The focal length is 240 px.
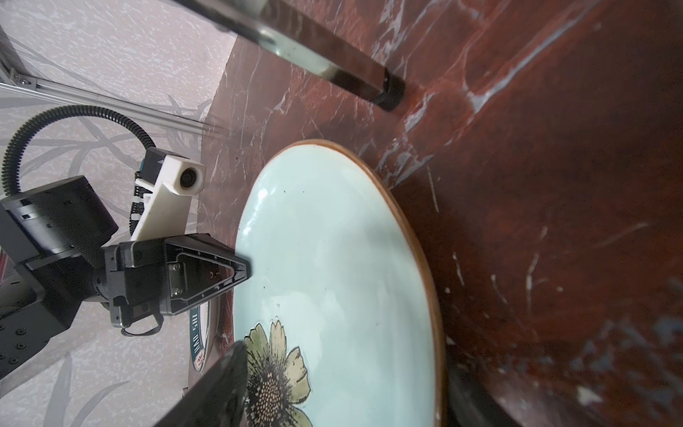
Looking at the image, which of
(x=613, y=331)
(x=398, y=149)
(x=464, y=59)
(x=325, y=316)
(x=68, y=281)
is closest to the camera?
(x=613, y=331)

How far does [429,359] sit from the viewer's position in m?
0.08

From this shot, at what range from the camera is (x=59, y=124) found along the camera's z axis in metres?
0.60

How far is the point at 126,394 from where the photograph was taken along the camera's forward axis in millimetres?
610

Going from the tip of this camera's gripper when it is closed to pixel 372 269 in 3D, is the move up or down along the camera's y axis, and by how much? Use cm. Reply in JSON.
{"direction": "up", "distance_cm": 2.6}

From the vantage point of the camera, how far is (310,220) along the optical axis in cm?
16.1

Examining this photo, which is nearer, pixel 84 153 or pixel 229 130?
pixel 229 130

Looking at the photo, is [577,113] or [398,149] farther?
[398,149]

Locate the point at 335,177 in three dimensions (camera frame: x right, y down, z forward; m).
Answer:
(0.001, -0.019, 0.129)

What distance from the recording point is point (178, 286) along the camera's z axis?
220 mm

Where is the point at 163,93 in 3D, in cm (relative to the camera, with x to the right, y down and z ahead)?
(-44.1, -30.0, 62.8)

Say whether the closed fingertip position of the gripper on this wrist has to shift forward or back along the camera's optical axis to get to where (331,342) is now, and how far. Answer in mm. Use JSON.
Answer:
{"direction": "forward", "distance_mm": 48}

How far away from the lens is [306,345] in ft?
0.53

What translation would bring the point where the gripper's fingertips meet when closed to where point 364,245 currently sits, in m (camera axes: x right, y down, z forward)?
(0.017, -0.036, 0.025)

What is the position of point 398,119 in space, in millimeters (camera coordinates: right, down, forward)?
(34, -45, 122)

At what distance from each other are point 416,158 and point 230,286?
190mm

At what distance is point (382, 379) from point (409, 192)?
0.266 ft

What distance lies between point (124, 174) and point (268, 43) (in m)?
0.80

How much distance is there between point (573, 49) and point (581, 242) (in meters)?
0.05

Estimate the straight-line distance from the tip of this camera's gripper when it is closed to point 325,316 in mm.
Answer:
55

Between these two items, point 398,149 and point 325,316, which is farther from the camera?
point 325,316

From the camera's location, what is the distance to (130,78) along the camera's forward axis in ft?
1.89

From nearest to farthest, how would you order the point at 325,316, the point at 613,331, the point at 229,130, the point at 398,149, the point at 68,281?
the point at 613,331
the point at 398,149
the point at 325,316
the point at 68,281
the point at 229,130

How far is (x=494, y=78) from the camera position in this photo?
8.7 cm

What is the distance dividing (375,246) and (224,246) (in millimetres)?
177

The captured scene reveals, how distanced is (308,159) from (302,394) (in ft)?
0.47

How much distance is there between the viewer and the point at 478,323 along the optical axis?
8.6 centimetres
